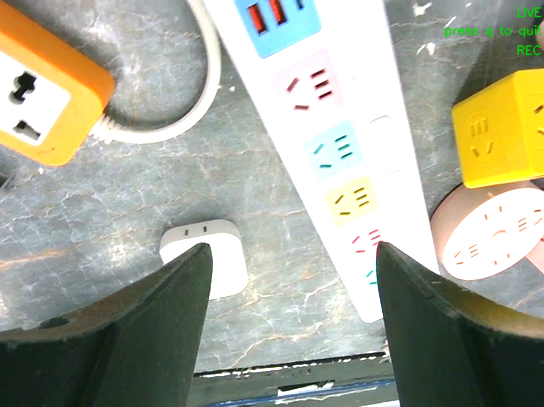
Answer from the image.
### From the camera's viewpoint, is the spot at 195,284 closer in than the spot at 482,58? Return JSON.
{"estimate": true}

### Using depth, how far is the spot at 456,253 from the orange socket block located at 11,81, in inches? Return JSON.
{"estimate_in": 12.2}

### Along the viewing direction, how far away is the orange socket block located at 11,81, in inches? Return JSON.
{"estimate_in": 6.5}

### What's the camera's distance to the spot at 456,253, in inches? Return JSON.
{"estimate_in": 11.7}

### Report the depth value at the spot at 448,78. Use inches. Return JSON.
{"estimate_in": 9.2}

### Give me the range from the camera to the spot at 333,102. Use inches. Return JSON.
{"estimate_in": 7.8}

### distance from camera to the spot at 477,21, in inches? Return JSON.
{"estimate_in": 8.5}

